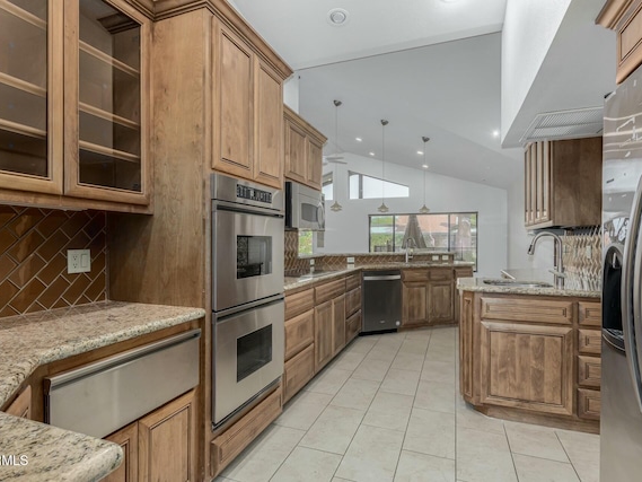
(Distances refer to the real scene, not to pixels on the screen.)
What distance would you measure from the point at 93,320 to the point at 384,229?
9.42 m

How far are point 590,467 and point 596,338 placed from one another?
0.75 meters

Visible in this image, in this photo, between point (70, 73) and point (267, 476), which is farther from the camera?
point (267, 476)

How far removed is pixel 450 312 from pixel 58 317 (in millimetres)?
4626

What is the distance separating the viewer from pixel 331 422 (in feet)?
7.98

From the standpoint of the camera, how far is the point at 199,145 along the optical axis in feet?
5.67

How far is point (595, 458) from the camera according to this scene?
6.85ft

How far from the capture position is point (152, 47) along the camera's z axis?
5.93ft

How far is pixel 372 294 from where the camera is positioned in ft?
15.2

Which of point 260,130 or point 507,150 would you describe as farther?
point 507,150

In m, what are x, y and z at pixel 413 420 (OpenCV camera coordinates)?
(0.62, 1.20, 2.48)

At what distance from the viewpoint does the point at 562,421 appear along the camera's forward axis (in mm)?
2455

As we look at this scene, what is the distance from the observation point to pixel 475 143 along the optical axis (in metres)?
5.79

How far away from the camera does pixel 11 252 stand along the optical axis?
1508 mm

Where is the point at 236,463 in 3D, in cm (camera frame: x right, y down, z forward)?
(-46, 121, 197)

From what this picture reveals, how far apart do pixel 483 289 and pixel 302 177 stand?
1799 millimetres

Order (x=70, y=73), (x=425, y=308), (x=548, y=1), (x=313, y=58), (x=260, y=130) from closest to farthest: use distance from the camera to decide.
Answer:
(x=70, y=73), (x=548, y=1), (x=260, y=130), (x=313, y=58), (x=425, y=308)

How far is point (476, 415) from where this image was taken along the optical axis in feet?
8.43

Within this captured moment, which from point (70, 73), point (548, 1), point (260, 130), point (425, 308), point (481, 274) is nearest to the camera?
point (70, 73)

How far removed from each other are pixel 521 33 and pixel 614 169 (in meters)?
1.33

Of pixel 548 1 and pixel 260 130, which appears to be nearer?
pixel 548 1

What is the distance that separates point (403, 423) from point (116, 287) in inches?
76.9

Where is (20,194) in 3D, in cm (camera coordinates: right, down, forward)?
(-105, -16, 124)
